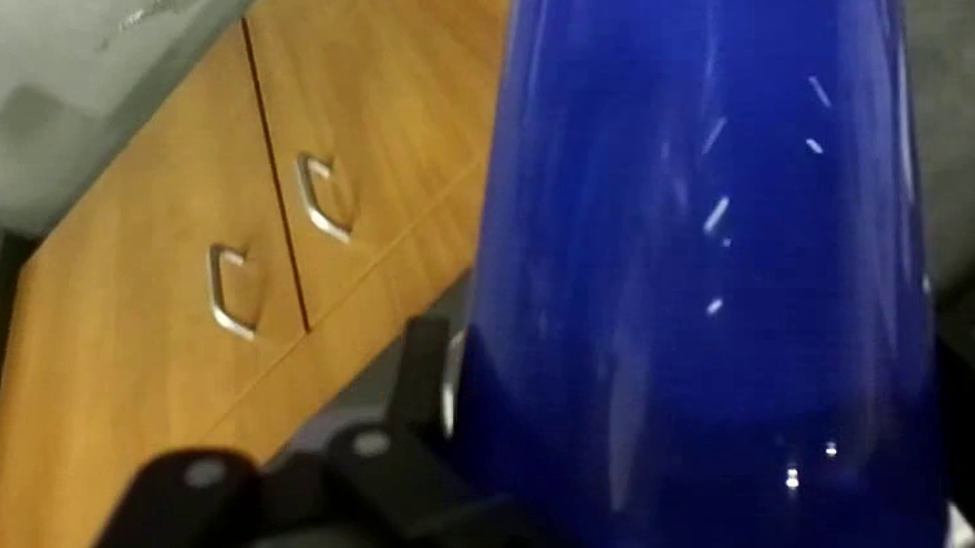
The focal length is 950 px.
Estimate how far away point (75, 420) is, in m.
0.867
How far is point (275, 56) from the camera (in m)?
0.947
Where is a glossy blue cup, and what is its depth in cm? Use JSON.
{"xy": [697, 411], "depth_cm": 11.9}
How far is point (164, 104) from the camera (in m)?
1.134
